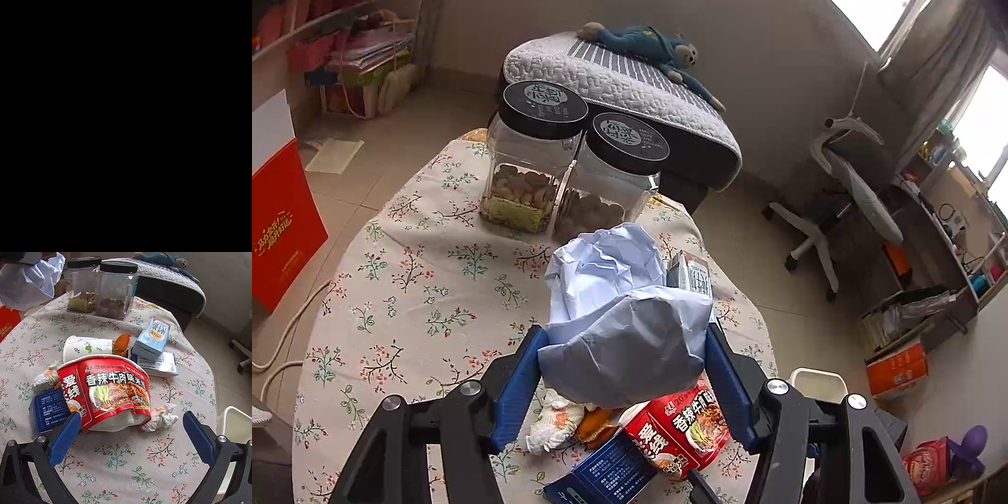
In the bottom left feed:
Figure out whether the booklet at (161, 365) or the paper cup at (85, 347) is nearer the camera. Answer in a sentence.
In the comparison between the paper cup at (85, 347) and the booklet at (161, 365), the closer to the camera is the paper cup.
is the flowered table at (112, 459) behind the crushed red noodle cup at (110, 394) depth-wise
yes
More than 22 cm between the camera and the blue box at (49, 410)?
no
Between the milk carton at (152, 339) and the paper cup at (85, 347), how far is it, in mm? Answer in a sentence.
The direct distance between the paper cup at (85, 347) and the milk carton at (152, 339) works out to 120 mm.
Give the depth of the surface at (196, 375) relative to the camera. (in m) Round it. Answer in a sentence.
The estimated depth of the surface at (196, 375) from the camera is 0.26 m.
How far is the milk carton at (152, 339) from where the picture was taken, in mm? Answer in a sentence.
The milk carton at (152, 339) lies at roughly 225 mm from the camera.
